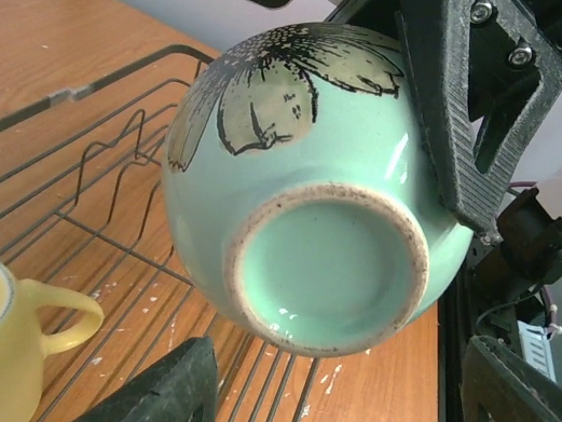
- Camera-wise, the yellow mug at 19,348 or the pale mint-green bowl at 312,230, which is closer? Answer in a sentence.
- In the comparison between the yellow mug at 19,348 and the pale mint-green bowl at 312,230, the closer to the camera is the pale mint-green bowl.
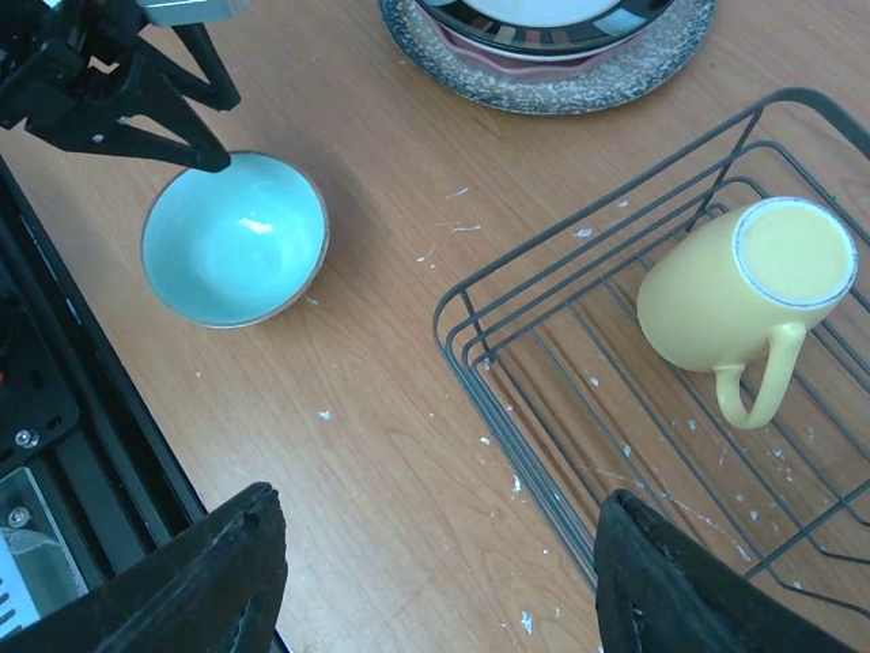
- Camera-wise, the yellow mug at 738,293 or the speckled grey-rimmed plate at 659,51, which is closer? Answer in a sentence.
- In the comparison between the yellow mug at 738,293 and the speckled grey-rimmed plate at 659,51, the closer to the camera is the yellow mug.
